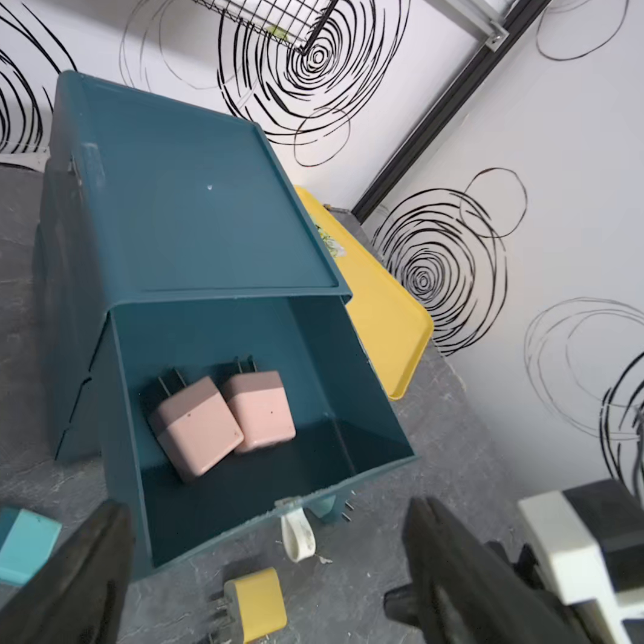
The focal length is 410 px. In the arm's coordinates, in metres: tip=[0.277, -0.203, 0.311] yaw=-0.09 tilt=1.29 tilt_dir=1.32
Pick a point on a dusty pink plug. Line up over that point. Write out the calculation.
Dusty pink plug: at (193, 423)
Where the gripper would land: below the picture
Offset right in the picture ≈ 0.023 m
Offset up in the picture ≈ 0.083 m
Picture right, in the arm's axes = (cos(yaw), sin(yaw)) = (cos(-0.09), sin(-0.09)) = (0.996, -0.090)
Picture up, in the arm's axes = (-sin(yaw), cos(yaw)) = (0.090, 0.996)
Move = offset right · picture right + offset up · picture up = 0.023 · (0.996, -0.090) + 0.083 · (0.090, 0.996) = (0.030, 0.081) m
Target = tip + move = (0.277, -0.203) + (0.030, 0.081) = (0.307, -0.122) m
Distance to move = √(0.030² + 0.081²) = 0.086 m
Lined up already (within 0.02 m)? 0.086 ≥ 0.02, so no
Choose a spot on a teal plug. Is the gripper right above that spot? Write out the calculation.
Teal plug: at (24, 534)
Where the gripper would land: below the picture
Offset right in the picture ≈ -0.043 m
Offset up in the picture ≈ 0.054 m
Picture right, in the arm's axes = (cos(yaw), sin(yaw)) = (cos(-0.09), sin(-0.09)) = (0.996, -0.090)
Picture up, in the arm's axes = (-sin(yaw), cos(yaw)) = (0.090, 0.996)
Move = offset right · picture right + offset up · picture up = -0.043 · (0.996, -0.090) + 0.054 · (0.090, 0.996) = (-0.038, 0.058) m
Target = tip + move = (0.277, -0.203) + (-0.038, 0.058) = (0.239, -0.145) m
Distance to move = √((-0.038)² + 0.058²) = 0.069 m
Lined up (within 0.02 m)? 0.069 ≥ 0.02, so no
